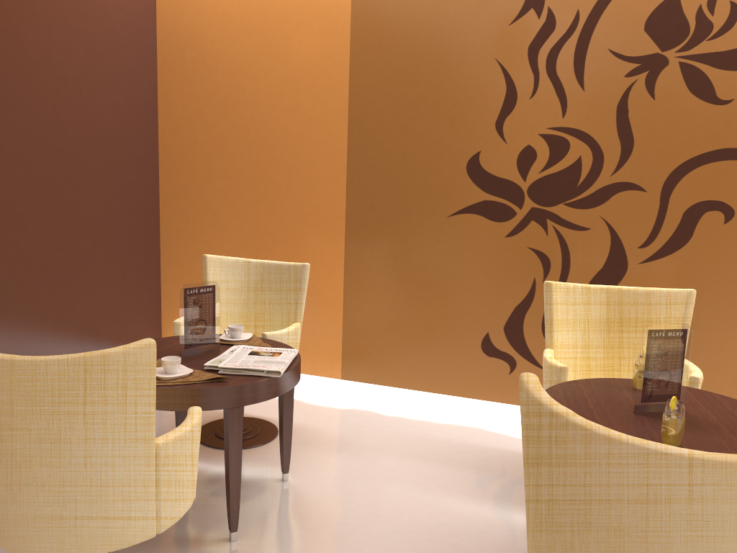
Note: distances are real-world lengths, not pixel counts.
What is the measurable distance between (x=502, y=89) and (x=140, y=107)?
252 cm

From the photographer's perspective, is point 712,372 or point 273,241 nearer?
point 712,372

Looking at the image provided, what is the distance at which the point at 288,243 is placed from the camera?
177 inches

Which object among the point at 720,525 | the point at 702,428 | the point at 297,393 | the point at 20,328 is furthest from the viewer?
the point at 297,393

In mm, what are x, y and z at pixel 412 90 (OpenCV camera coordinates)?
(276, -1181, 4052)

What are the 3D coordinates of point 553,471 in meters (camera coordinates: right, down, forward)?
(0.43, 0.46, 1.49)

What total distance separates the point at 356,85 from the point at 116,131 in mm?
1665

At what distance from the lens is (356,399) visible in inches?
173

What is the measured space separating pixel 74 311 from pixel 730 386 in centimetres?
400

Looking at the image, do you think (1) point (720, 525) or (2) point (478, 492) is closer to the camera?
(1) point (720, 525)

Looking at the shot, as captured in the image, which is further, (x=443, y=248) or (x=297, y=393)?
(x=297, y=393)

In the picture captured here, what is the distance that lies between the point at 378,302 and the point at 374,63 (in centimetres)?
157

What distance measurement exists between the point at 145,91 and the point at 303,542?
3378 mm

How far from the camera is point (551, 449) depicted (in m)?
1.49

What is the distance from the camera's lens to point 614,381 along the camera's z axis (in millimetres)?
2735

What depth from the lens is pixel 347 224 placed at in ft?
14.2

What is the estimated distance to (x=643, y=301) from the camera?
331 cm

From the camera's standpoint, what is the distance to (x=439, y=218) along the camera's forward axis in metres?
4.10

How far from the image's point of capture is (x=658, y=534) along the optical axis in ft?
4.32

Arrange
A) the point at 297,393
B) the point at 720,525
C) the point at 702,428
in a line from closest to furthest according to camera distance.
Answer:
the point at 720,525 < the point at 702,428 < the point at 297,393

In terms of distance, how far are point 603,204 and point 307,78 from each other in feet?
6.81

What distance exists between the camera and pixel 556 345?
3.27 metres

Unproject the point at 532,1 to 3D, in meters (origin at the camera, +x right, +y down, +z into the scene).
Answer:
(0.96, -1.61, 3.74)
